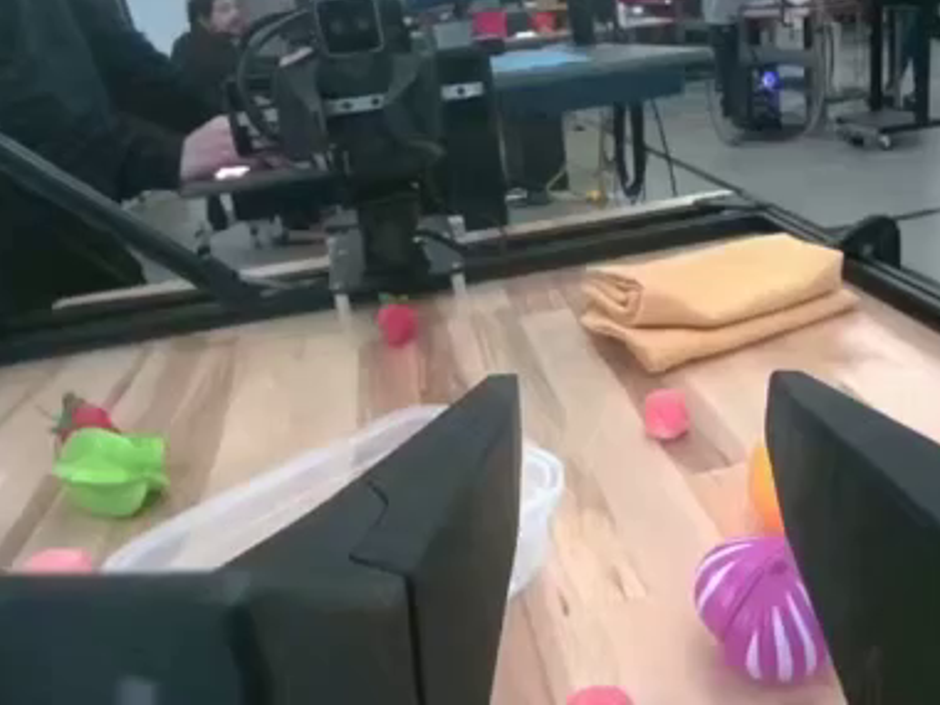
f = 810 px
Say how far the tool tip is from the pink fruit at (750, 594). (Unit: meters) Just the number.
0.216
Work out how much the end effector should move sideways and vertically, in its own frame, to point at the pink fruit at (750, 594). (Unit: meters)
0.055 to the right, 0.159 down
